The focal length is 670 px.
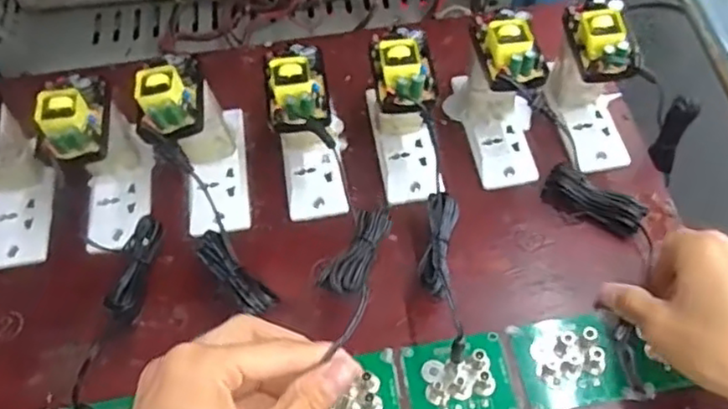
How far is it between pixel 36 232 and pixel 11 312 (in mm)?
63

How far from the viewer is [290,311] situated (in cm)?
45.9

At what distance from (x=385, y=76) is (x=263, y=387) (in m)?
0.218

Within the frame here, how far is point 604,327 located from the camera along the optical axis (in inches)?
16.95

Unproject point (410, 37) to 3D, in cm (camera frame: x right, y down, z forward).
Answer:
(3.4, -11.2, 46.6)

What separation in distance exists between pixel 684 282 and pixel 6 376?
1.424ft

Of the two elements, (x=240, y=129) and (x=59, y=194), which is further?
(x=240, y=129)

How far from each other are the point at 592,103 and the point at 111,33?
48.7 centimetres

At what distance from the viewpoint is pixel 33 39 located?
2.352 ft

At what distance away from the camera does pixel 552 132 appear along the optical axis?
1.754 feet

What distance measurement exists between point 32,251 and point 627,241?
433 mm

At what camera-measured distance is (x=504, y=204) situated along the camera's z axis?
1.653 feet

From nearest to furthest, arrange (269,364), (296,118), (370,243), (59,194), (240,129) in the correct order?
(269,364), (370,243), (296,118), (59,194), (240,129)

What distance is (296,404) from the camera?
32.6 centimetres

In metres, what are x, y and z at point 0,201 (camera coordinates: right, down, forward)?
(-0.269, 0.000, 0.529)

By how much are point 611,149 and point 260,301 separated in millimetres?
295

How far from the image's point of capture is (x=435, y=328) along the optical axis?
0.447m

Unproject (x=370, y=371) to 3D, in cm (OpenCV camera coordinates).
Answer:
(0.5, 10.9, 42.8)

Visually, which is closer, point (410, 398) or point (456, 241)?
point (410, 398)

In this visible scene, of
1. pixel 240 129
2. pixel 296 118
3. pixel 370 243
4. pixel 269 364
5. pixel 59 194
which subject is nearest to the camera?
pixel 269 364

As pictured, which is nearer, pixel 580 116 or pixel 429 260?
pixel 429 260

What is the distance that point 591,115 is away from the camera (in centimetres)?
53.6

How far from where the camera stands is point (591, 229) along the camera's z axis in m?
0.484
